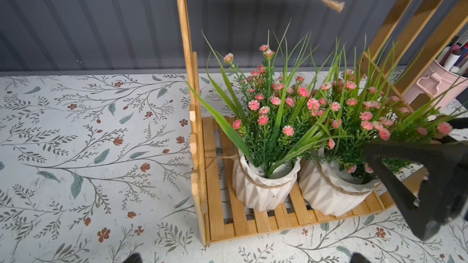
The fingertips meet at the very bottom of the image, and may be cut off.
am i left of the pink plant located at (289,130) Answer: Yes
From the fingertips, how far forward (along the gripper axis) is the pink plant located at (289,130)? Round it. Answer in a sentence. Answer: Projected onto the approach axis, the distance from the fingertips to the pink plant located at (289,130) comes to 13 cm.
